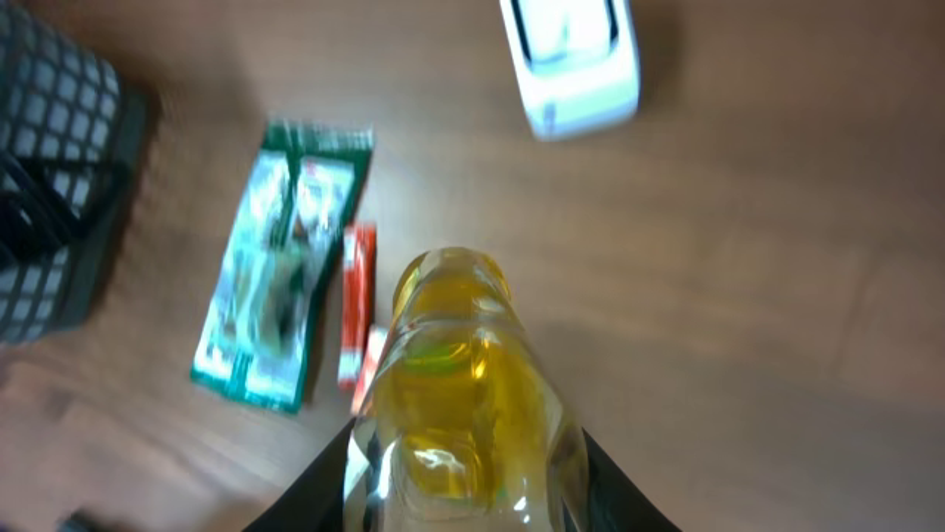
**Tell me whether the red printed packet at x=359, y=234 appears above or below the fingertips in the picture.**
Above.

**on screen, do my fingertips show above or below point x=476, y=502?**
Above.

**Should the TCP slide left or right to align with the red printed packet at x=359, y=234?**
Left.

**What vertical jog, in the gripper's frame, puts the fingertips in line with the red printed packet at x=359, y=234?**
Down 3.9 in.

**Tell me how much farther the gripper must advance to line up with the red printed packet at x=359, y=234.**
About 14.7 in.

